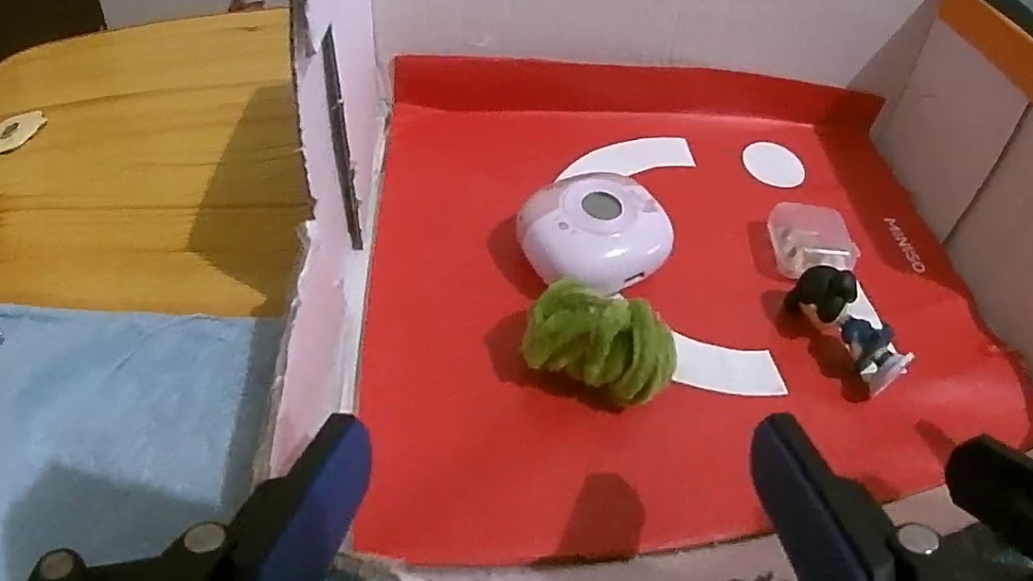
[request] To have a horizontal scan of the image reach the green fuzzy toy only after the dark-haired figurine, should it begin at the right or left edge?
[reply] Right
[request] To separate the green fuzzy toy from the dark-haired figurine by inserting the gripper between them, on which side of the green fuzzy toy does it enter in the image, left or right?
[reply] Right
